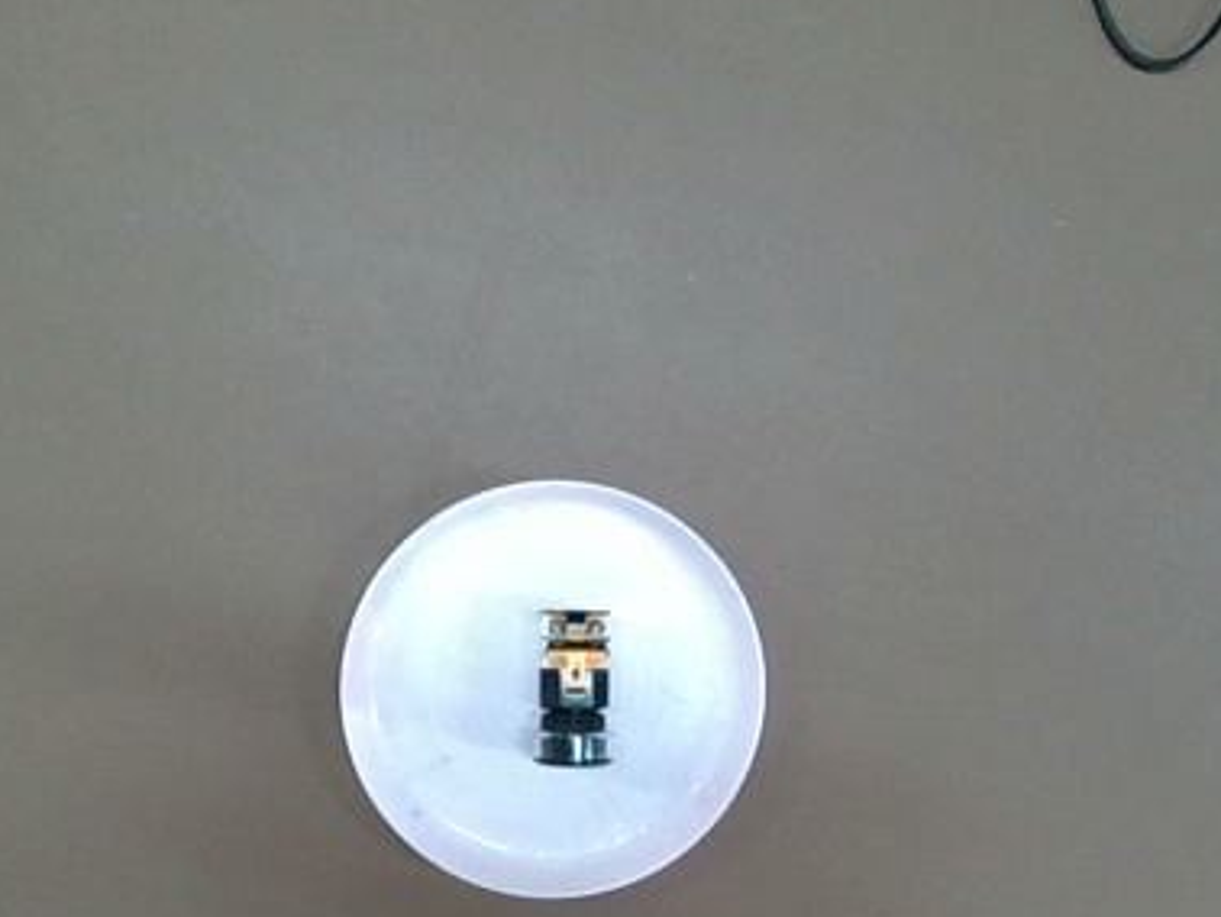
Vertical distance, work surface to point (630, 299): 0.0 centimeters
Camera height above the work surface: 55.6 centimeters
